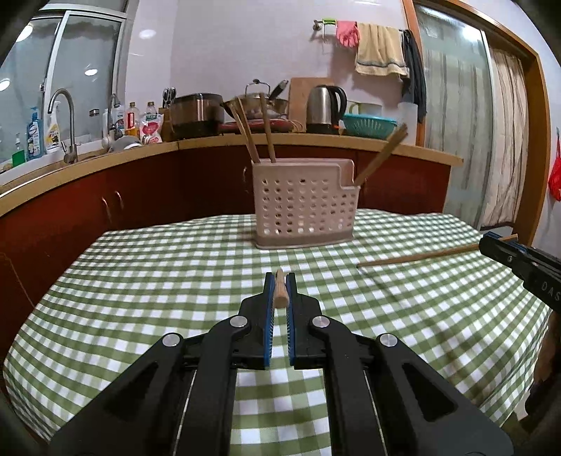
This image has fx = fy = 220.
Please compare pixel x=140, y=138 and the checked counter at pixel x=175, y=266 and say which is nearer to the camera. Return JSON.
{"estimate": "checked counter at pixel x=175, y=266"}
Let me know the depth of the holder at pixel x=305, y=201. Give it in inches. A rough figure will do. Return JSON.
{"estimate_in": 13}
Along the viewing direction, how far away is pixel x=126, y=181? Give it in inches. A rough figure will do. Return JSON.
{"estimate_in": 23}
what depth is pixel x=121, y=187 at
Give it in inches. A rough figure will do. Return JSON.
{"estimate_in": 22}
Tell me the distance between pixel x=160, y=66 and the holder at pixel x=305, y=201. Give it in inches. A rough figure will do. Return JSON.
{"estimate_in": 64}
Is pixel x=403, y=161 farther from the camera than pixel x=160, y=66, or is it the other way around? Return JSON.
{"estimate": "pixel x=160, y=66"}
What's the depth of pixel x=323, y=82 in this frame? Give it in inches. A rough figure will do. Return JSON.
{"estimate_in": 40}
